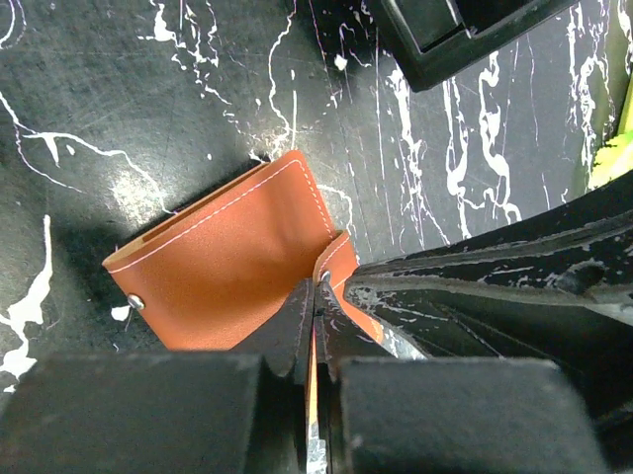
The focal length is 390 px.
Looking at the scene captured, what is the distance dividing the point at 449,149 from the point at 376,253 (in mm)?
78

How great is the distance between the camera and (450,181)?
0.741 feet

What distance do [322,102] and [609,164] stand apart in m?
0.308

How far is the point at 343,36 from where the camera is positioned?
170 millimetres

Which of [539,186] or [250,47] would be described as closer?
[250,47]

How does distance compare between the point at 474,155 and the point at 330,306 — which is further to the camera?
the point at 474,155

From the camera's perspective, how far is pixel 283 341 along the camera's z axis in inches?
3.41

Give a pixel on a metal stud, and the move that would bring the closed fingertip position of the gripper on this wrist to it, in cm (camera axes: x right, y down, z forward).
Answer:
(134, 301), offset (-5.5, 0.0, -3.0)

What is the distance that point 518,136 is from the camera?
262 millimetres

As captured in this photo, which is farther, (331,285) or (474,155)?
(474,155)

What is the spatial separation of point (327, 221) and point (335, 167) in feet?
0.106

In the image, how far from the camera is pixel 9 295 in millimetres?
114

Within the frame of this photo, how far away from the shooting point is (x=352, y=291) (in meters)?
0.138

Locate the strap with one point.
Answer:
[339, 259]

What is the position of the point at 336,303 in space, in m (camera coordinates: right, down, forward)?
(0.006, 0.019, 0.116)

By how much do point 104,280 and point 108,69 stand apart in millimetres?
69

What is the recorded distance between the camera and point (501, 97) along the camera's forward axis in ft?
0.803

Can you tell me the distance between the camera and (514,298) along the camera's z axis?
9.4 cm

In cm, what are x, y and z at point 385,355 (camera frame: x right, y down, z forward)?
(1.4, 2.4, 8.0)
